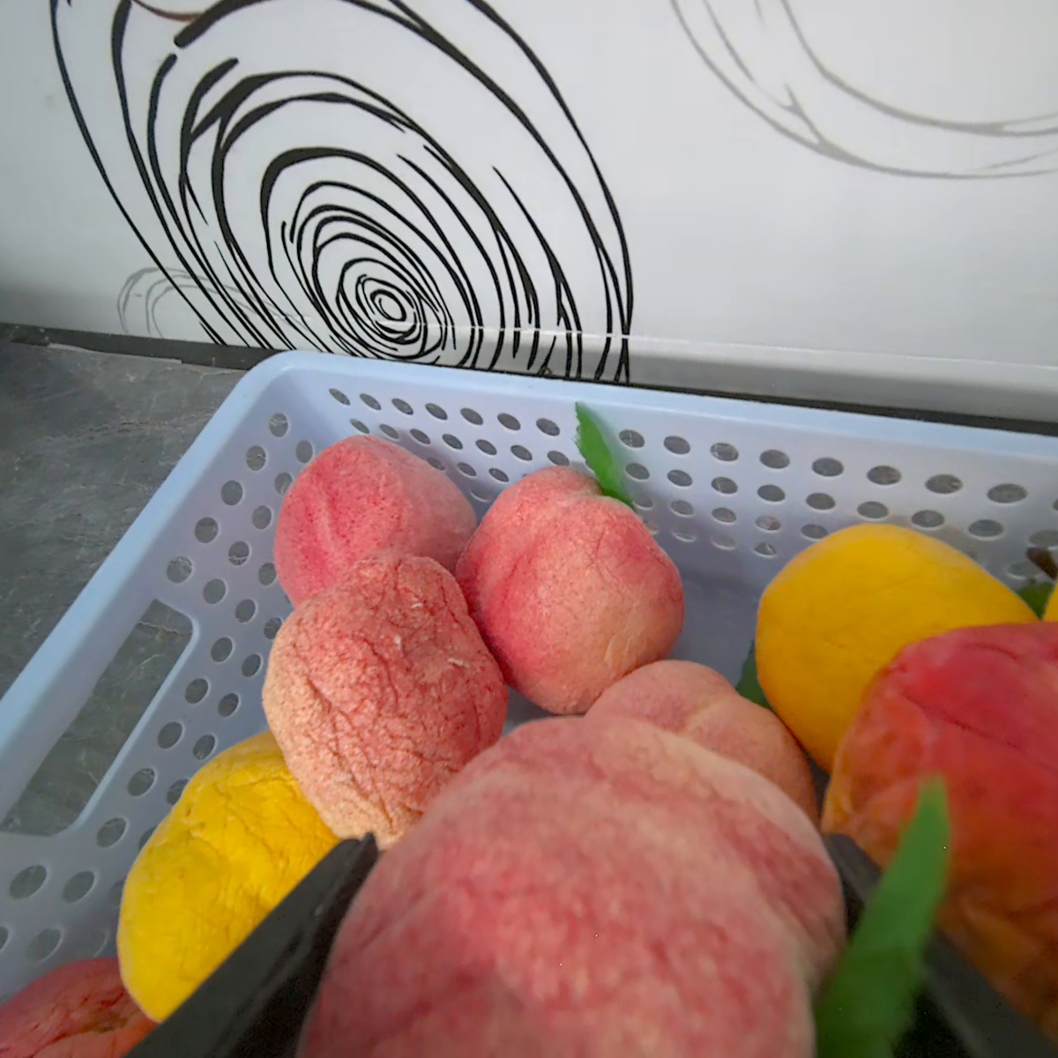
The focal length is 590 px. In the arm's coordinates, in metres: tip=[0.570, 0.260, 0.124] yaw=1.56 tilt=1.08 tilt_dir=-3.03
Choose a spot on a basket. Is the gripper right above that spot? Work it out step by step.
Basket: at (204, 550)
Spot straight below the gripper: (597, 863)
Offset right in the image ≈ -0.142 m
Offset up in the image ≈ 0.091 m
Image right, in the arm's axes = (cos(yaw), sin(yaw)) = (cos(1.56), sin(1.56)) = (0.011, 1.000)
Image up, in the arm's axes = (-sin(yaw), cos(yaw)) = (-1.000, 0.011)
Move = offset right × image right + offset up × image up = -0.142 × (0.011, 1.000) + 0.091 × (-1.000, 0.011) = (-0.093, -0.141) m
New position = tip + move = (0.570, 0.260) + (-0.093, -0.141) = (0.477, 0.119) m
Distance to move = √((-0.093)² + (-0.141)²) = 0.169 m
Lined up (within 0.02 m)? 0.169 ≥ 0.02, so no
